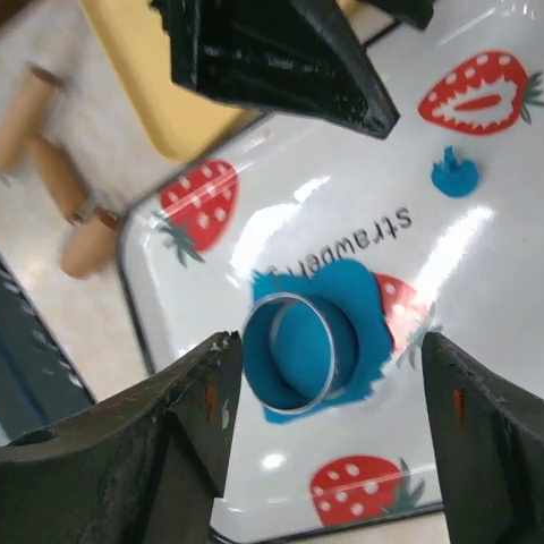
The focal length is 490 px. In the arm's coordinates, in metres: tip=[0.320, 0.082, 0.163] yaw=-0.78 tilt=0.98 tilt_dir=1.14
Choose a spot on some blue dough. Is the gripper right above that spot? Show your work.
Blue dough: pixel (342, 282)
Going straight down, the gripper lands at: (446, 318)
Offset right in the picture ≈ -0.066 m
Offset up in the picture ≈ 0.019 m
Picture right, in the arm's axes = (cos(yaw), sin(yaw)) = (cos(-0.78), sin(-0.78)) = (0.711, -0.703)
Picture up, in the arm's axes = (-sin(yaw), cos(yaw)) = (0.703, 0.711)
Move = offset right · picture right + offset up · picture up = -0.066 · (0.711, -0.703) + 0.019 · (0.703, 0.711) = (-0.034, 0.060) m
New position = tip + move = (0.320, 0.082) + (-0.034, 0.060) = (0.286, 0.142) m
Length of the move = √((-0.034)² + 0.060²) = 0.069 m
Lined up (within 0.02 m)? 0.069 ≥ 0.02, so no
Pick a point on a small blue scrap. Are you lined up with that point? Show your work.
Small blue scrap: pixel (456, 175)
Going straight down, the gripper lands at: (446, 318)
Offset right in the picture ≈ 0.006 m
Offset up in the picture ≈ 0.081 m
Picture right, in the arm's axes = (cos(yaw), sin(yaw)) = (cos(-0.78), sin(-0.78)) = (0.711, -0.703)
Picture up, in the arm's axes = (-sin(yaw), cos(yaw)) = (0.703, 0.711)
Move = offset right · picture right + offset up · picture up = 0.006 · (0.711, -0.703) + 0.081 · (0.703, 0.711) = (0.061, 0.053) m
New position = tip + move = (0.320, 0.082) + (0.061, 0.053) = (0.381, 0.135) m
Length of the move = √(0.061² + 0.053²) = 0.081 m
Lined up (within 0.02 m)? 0.081 ≥ 0.02, so no
